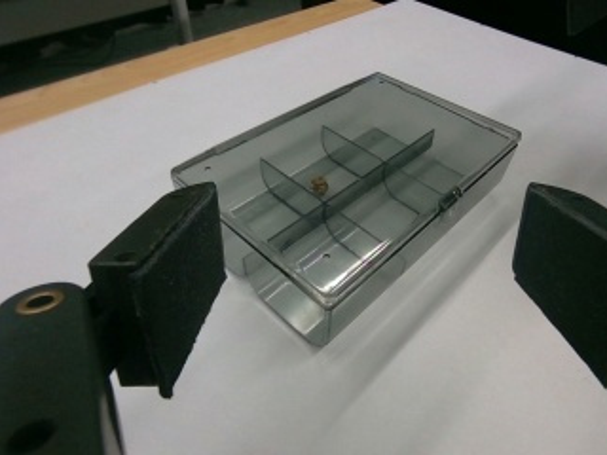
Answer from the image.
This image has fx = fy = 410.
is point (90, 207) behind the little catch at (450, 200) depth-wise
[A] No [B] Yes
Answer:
[B]
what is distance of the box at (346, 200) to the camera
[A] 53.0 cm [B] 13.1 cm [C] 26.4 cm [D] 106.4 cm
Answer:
[C]
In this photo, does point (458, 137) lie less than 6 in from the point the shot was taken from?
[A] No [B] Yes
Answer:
[A]
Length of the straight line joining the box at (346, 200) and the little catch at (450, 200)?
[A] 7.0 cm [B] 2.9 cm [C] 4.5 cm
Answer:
[A]
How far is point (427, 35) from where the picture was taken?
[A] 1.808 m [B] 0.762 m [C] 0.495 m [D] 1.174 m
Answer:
[C]
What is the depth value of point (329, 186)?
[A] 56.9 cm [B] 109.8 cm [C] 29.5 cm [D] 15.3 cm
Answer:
[C]
